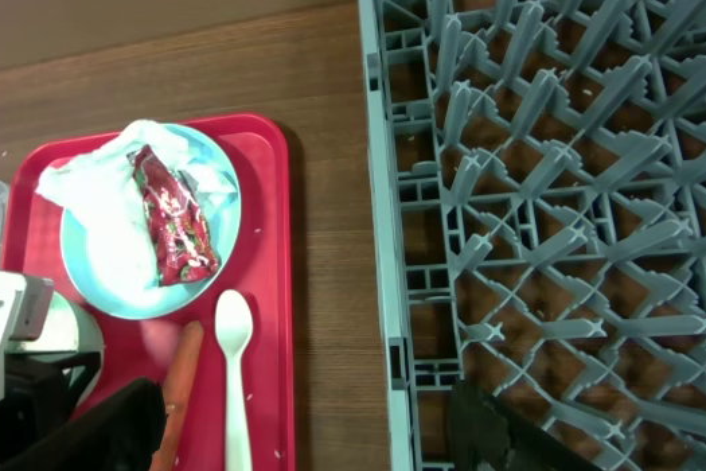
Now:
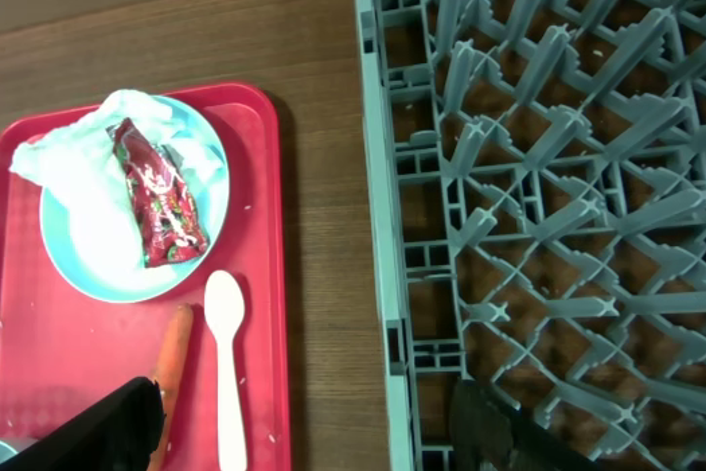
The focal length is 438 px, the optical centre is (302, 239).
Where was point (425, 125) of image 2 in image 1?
[426, 156]
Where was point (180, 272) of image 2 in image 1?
[192, 291]
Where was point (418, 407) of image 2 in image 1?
[419, 424]
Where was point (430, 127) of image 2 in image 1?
[431, 158]
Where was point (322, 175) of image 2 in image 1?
[328, 201]
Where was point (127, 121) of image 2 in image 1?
[146, 148]
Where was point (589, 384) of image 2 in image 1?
[583, 404]
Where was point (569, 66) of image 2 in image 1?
[560, 104]
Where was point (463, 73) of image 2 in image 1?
[461, 109]
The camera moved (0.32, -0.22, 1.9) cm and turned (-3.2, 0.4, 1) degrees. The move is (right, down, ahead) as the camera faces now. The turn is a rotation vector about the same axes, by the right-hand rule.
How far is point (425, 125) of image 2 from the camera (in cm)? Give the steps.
Same point in image 1: (426, 156)
Lens distortion: small
With the camera's turn undone = (426, 156) rotated by (3.2, -0.4, -1) degrees = (423, 128)
Shift in y = 128 - 125 = 3 px, too small to triangulate
Depth by eye ≈ 34.4 cm
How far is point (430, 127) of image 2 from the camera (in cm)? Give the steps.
Same point in image 1: (431, 158)
Lens distortion: small
With the camera's turn undone = (431, 158) rotated by (3.2, -0.4, -1) degrees = (428, 130)
Shift in y = 130 - 127 = 3 px, too small to triangulate
Depth by eye ≈ 34.2 cm
